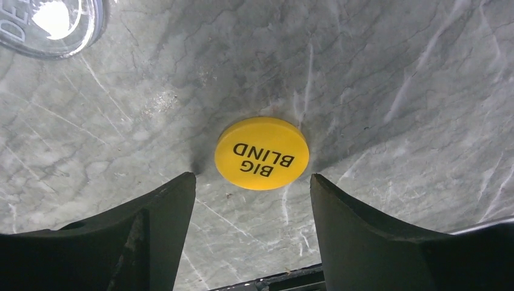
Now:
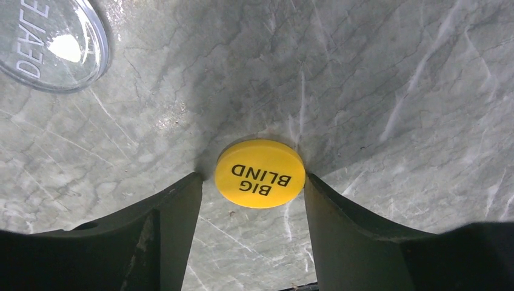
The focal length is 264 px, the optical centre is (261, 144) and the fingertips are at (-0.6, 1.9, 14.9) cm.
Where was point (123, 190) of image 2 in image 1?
[116, 170]
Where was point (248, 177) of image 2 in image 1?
[250, 157]
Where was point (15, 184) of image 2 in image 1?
out of view
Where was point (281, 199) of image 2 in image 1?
[282, 181]
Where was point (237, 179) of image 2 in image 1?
[238, 158]
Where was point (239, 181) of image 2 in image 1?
[241, 161]
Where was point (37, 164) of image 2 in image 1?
[21, 141]
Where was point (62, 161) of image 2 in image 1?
[48, 138]
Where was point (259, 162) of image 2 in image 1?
[262, 141]
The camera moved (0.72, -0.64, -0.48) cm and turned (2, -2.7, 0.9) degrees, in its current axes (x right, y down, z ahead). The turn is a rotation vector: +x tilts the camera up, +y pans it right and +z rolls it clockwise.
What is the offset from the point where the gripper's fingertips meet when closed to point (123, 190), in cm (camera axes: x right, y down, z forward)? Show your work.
Match in image 1: (116, 170)
Lens distortion: small
Corrected for the turn = (116, 170) rotated by (-2, 2.7, -0.9) degrees = (132, 181)
Parallax in x = 132 − 123 = 9 px, too small to triangulate
Depth by eye ≈ 16.0 cm
Right of the camera = (x − centre x) × depth / focal length = (123 − 261) × 16.0 / 264 = -8.4 cm
Down from the camera = (y − centre y) × depth / focal length = (190 − 144) × 16.0 / 264 = 2.8 cm
From the fingertips = (right, down, depth) − fingertips = (-8.4, 2.8, 16.0) − (-0.6, 1.9, 14.9) = (-7.8, 0.9, 1.1) cm
Between the fingers? no
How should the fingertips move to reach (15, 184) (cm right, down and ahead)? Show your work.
Match in image 1: out of view, so can't triangulate
Depth by eye ≈ 15.7 cm
Right of the camera ≈ -14.9 cm
Down from the camera ≈ 2.4 cm
From the fingertips = (right, down, depth) − fingertips = (-14.9, 2.4, 15.7) − (-0.6, 1.9, 14.9) = (-14.3, 0.5, 0.8) cm
Between the fingers? no
